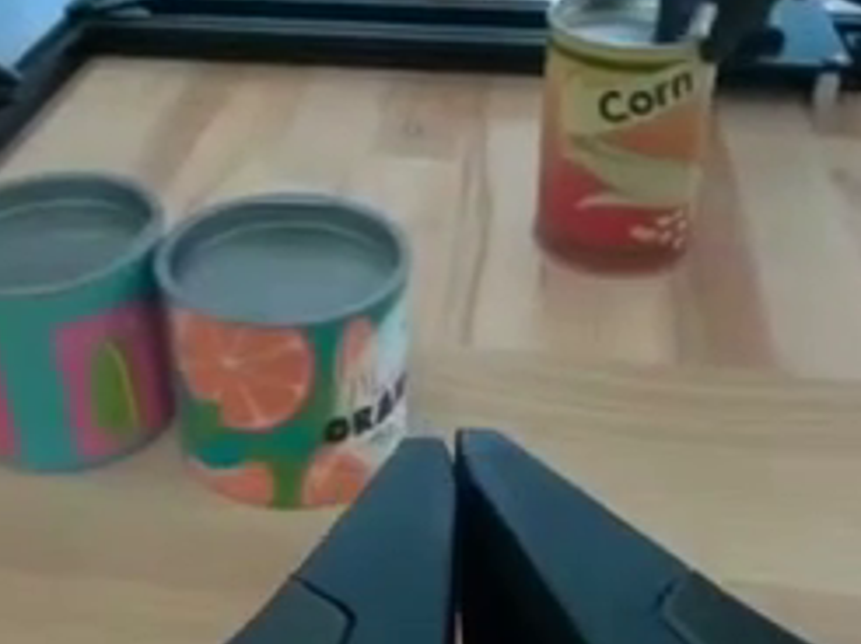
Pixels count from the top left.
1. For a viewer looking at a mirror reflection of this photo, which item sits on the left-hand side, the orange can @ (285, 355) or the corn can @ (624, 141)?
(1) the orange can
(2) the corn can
2
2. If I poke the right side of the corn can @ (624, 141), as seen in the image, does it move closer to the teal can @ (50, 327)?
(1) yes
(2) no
1
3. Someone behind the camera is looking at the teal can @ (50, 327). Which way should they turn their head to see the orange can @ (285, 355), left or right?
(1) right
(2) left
1
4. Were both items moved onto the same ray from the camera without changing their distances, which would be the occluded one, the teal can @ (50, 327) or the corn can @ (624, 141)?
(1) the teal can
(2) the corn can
2
